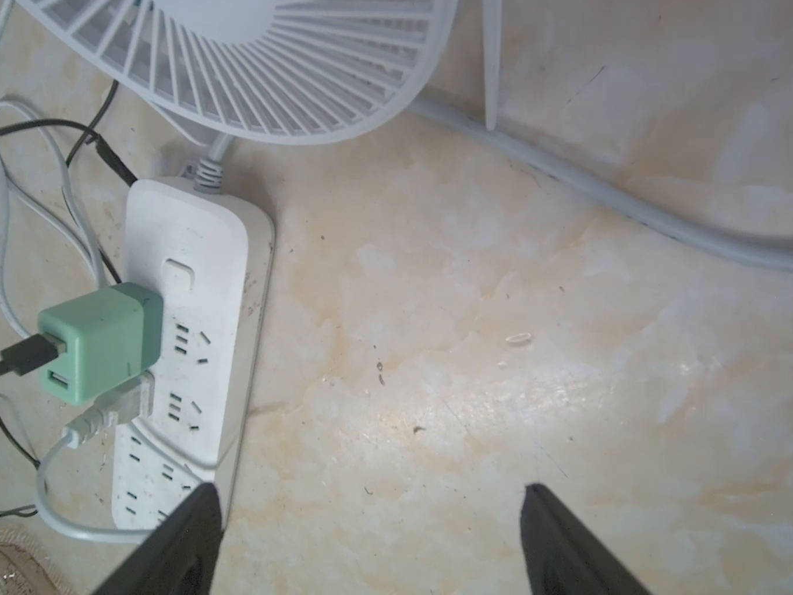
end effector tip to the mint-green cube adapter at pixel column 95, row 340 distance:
0.143 m.
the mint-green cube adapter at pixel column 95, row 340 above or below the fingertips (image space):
Above.
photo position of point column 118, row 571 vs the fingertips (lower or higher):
Lower.
